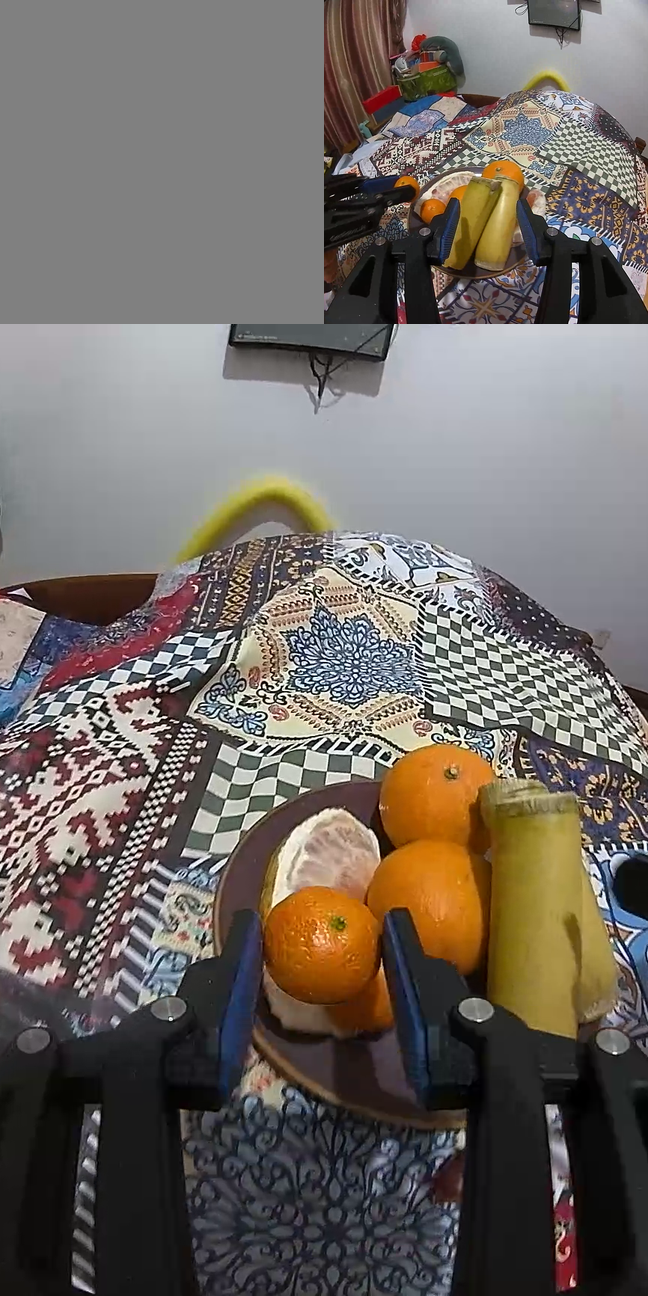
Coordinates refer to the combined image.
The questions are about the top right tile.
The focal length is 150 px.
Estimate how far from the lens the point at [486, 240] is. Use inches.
5.8 inches
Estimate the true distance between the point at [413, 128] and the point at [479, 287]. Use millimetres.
811 millimetres
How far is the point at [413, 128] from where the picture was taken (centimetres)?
76.7 centimetres
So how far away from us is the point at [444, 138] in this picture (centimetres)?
35.2 centimetres
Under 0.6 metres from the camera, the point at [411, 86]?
no
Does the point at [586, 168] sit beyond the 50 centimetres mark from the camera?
no
